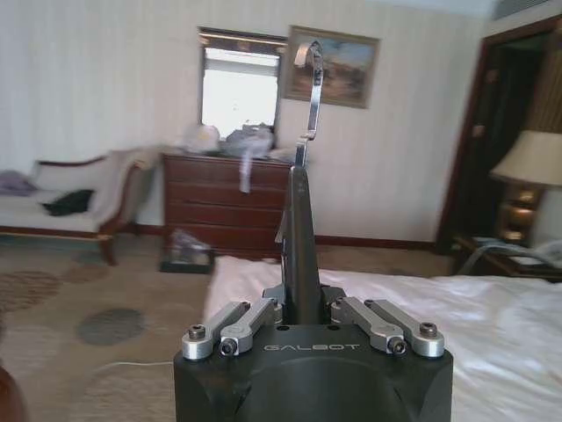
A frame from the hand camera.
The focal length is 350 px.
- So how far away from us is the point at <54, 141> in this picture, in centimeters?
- 313.1 centimeters.
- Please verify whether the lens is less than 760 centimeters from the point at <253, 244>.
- Yes.
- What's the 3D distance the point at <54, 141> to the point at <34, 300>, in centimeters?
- 161.8 centimeters.
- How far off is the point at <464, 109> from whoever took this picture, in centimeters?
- 337.5 centimeters.
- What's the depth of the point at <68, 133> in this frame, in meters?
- 3.121 meters.
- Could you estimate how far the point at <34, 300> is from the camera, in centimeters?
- 218.5 centimeters.
